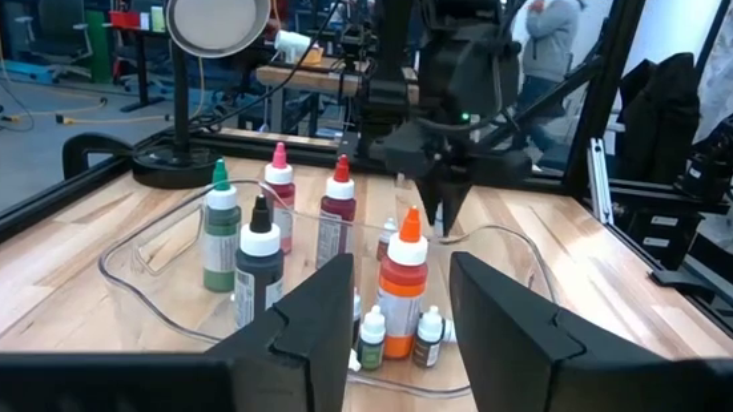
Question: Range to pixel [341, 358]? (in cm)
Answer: 8.4 centimetres.

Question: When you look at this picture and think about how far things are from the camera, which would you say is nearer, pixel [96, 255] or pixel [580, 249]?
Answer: Pixel [96, 255].

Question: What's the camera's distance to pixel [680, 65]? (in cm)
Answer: 203.9 centimetres.

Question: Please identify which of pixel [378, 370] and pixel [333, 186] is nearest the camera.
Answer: Pixel [378, 370].

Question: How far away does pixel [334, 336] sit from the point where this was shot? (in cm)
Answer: 7.6 centimetres.

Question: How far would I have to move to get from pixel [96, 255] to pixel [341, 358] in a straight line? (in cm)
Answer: 43.4 centimetres.

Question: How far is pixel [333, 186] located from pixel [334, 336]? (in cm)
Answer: 34.8 centimetres.

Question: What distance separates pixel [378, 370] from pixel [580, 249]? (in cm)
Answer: 38.8 centimetres.

